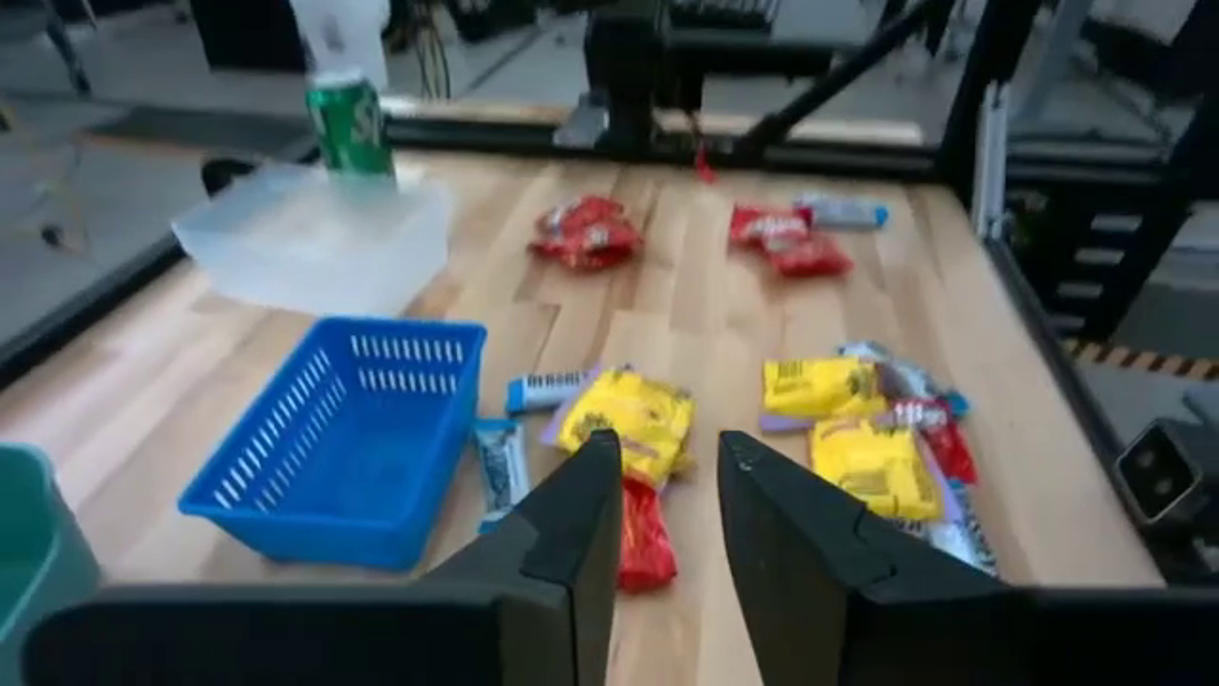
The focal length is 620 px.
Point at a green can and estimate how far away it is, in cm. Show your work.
Position in the image: (351, 124)
Edges: (317, 133), (384, 118)
Apparent span = sqrt((384 - 317)**2 + (133 - 118)**2) = 69 px
Physical span ~ 6.3 cm
Distance from the camera = focal length * physical span / apparent span = 620 * 6.3 / 69 = 56.6 cm
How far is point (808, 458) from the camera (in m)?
0.37
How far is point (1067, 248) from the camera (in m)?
0.67
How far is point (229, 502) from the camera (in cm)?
30.9
